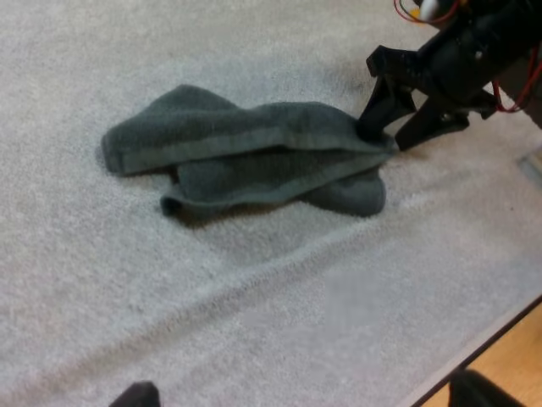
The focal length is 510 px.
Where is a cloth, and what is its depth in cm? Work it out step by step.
Location: (268, 154)
Opposite edges: (103, 140), (379, 177)
Span in the image = √((379 - 103)² + (177 - 140)²) = 278 px
Real span ≈ 27.3 cm
Distance from the camera = focal length × real span / span in the image = 510 × 27.3 / 278 = 50.1 cm
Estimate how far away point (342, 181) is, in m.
0.52
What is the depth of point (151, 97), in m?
0.50
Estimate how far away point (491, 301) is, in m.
0.51
